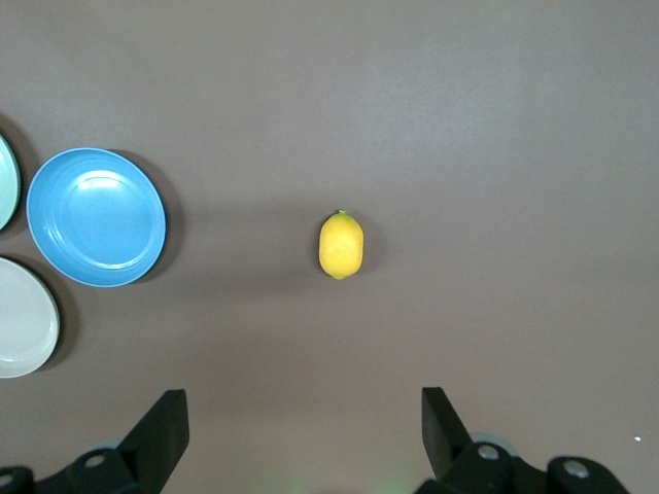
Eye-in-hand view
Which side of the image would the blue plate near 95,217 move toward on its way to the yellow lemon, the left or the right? right
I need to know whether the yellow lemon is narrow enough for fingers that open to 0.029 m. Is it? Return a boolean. False
